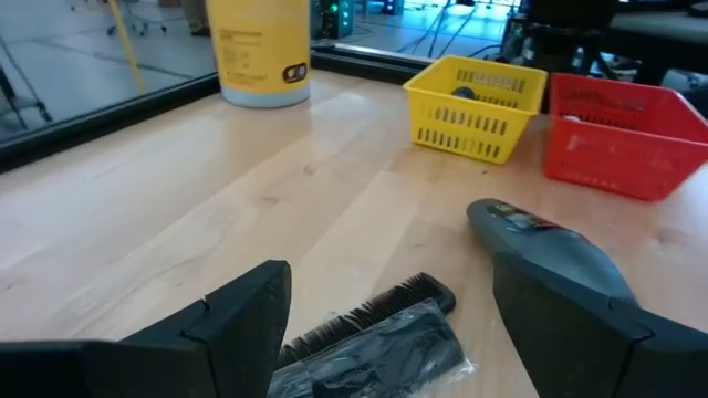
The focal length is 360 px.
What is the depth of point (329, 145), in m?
0.343
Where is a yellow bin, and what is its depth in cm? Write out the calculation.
Position in the image: (476, 105)
Opposite edges: (404, 89), (528, 120)
Size in pixels = √((528 - 404)² + (120 - 89)²) = 128 px
Physical size ≈ 10.7 cm
Depth = focal length × physical size / size in pixels = 360 × 10.7 / 128 = 30.1 cm
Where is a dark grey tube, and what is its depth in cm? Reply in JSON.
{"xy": [549, 249], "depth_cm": 17.7}
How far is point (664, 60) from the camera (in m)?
0.644
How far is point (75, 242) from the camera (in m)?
0.218
